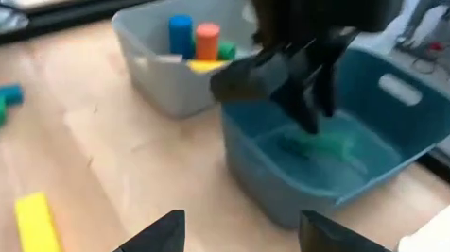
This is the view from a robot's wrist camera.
In the direction the gripper is pointing, would moving 5cm leave the fingertips short of the yellow bar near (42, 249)? (yes/no) -> yes
If I jog the gripper right, will it be heading toward the yellow bar? (yes/no) -> no
From the yellow bar near (42, 249), in which camera directions and by how much does the blue block near (9, 91) lie? Left/right, up/down, forward/back please. -> 11.3cm left, 16.0cm up, 13.0cm forward
